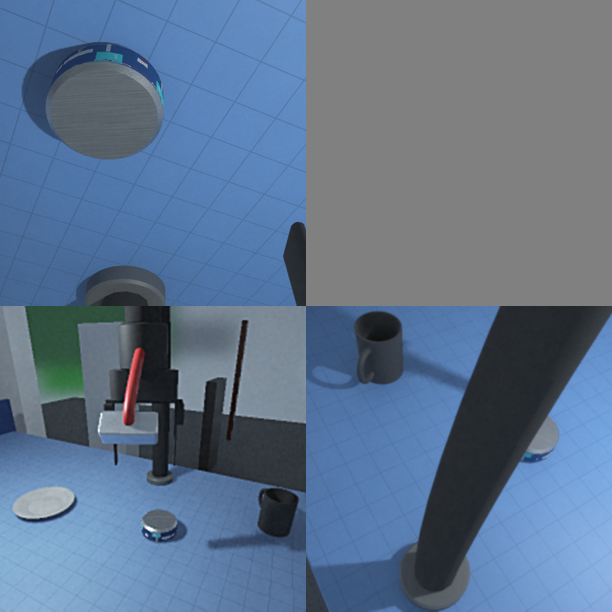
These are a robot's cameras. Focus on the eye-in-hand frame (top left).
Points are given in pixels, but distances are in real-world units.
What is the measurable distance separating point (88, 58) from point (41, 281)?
0.988ft

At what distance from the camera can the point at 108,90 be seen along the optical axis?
30.7 centimetres

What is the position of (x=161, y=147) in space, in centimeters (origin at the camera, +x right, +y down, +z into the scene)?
(0.8, -0.5, 38.3)

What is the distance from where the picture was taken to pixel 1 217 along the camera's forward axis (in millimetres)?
439

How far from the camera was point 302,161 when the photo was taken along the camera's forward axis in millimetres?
391

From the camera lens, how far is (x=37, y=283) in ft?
1.665

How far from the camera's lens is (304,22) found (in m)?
0.312

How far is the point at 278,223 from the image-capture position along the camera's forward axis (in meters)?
0.441

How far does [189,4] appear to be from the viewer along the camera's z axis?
305 millimetres

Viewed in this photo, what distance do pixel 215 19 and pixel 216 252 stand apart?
9.94 inches

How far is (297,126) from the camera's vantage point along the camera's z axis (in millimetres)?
368

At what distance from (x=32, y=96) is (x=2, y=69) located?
0.098 feet

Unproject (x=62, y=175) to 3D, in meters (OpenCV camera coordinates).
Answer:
(-0.081, 0.020, 0.403)

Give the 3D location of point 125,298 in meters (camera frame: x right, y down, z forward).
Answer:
(-0.029, 0.153, 0.474)

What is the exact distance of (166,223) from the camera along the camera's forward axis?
44.2 cm
